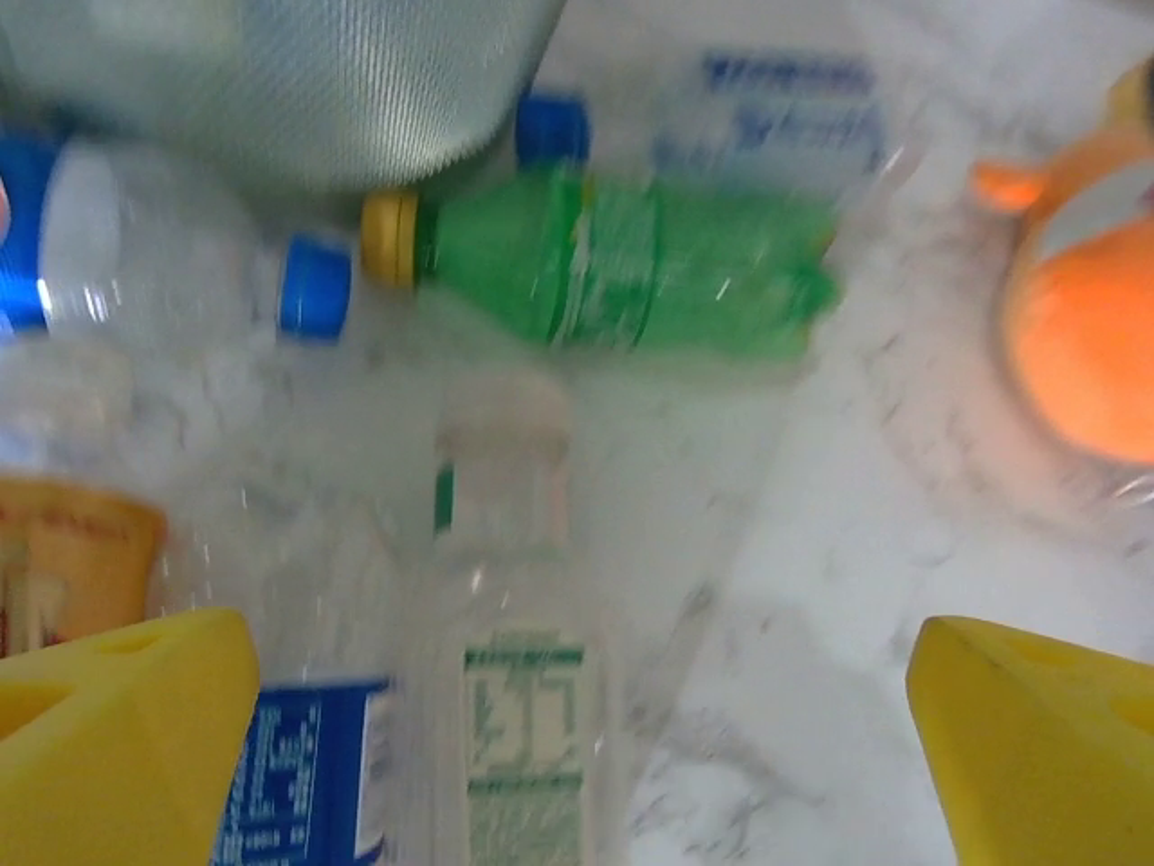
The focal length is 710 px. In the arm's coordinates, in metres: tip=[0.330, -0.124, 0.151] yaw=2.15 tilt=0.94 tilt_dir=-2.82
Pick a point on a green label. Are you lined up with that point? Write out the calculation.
Green label: pixel (514, 686)
Going straight down, the gripper lands at: (475, 673)
Error right in the picture ≈ 0.010 m
Error up in the picture ≈ -0.003 m
Picture right, in the arm's axes = (cos(yaw), sin(yaw)) = (cos(2.15), sin(2.15)) = (-0.547, 0.837)
Picture up, in the arm's axes = (-sin(yaw), cos(yaw)) = (-0.837, -0.547)
Move = error right × picture right + error up × picture up = 0.010 × (-0.547, 0.837) + (-0.003) × (-0.837, -0.547) = (-0.003, 0.010) m
Goal = tip + move = (0.330, -0.124) + (-0.003, 0.010) = (0.327, -0.114) m
Length of the move = √((-0.003)² + 0.010²) = 0.010 m
Lined up (within 0.02 m)? 0.010 < 0.02, so yes
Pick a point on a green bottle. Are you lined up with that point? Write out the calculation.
Green bottle: pixel (633, 262)
Going straight down, the gripper lands at: (475, 673)
Error right in the picture ≈ 0.042 m
Error up in the picture ≈ 0.121 m
Picture right, in the arm's axes = (cos(yaw), sin(yaw)) = (cos(2.15), sin(2.15)) = (-0.547, 0.837)
Picture up, in the arm's axes = (-sin(yaw), cos(yaw)) = (-0.837, -0.547)
Move = error right × picture right + error up × picture up = 0.042 × (-0.547, 0.837) + 0.121 × (-0.837, -0.547) = (-0.124, -0.031) m
Goal = tip + move = (0.330, -0.124) + (-0.124, -0.031) = (0.206, -0.155) m
Length of the move = √((-0.124)² + (-0.031)²) = 0.128 m
Lined up (within 0.02 m)? 0.128 ≥ 0.02, so no
